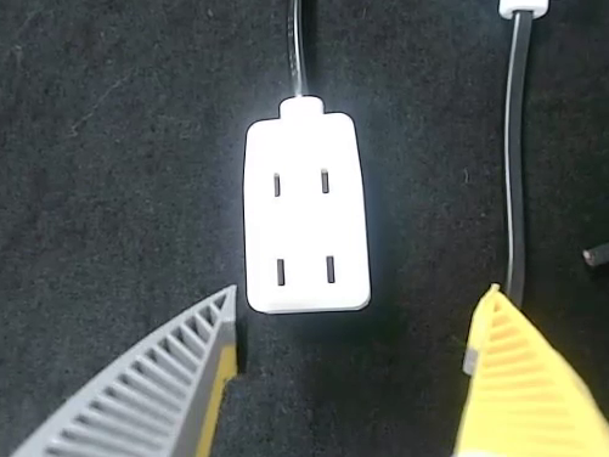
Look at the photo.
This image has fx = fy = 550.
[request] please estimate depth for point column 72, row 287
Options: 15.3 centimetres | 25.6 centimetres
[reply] 15.3 centimetres
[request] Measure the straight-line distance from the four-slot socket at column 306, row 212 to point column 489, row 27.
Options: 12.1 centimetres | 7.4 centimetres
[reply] 7.4 centimetres
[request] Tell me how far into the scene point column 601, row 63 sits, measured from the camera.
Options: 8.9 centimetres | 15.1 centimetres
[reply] 15.1 centimetres
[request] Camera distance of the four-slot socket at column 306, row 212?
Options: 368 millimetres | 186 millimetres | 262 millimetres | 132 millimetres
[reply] 132 millimetres
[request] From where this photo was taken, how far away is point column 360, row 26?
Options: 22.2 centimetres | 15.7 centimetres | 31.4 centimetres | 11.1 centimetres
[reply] 15.7 centimetres
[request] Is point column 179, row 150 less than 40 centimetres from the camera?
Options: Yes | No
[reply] Yes
